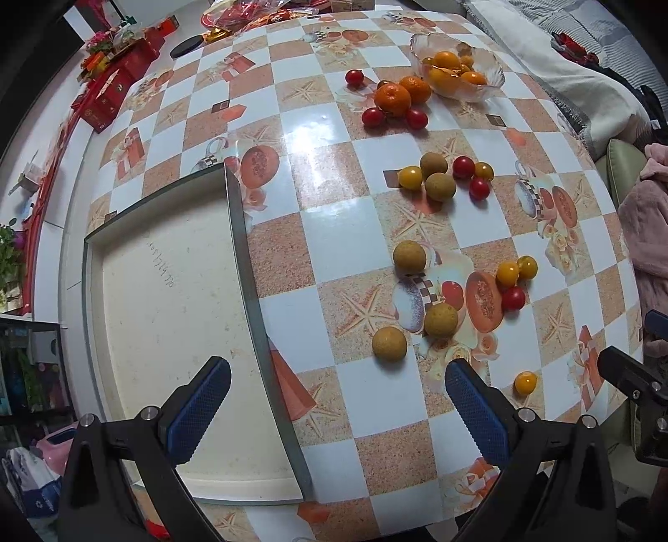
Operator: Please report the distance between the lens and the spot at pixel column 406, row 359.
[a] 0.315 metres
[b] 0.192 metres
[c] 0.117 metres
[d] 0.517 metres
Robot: b
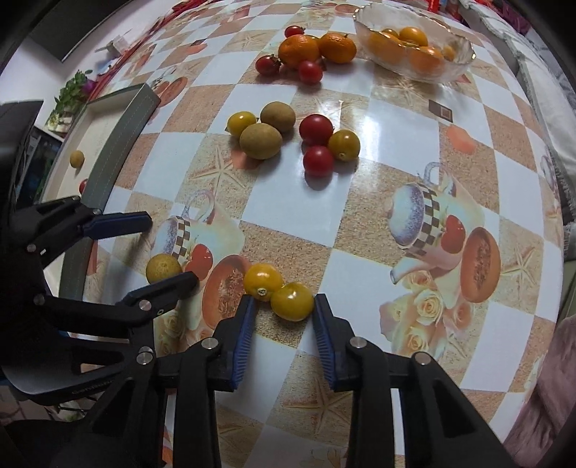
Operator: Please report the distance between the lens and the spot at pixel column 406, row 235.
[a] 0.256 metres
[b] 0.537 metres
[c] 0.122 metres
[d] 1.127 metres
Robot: c
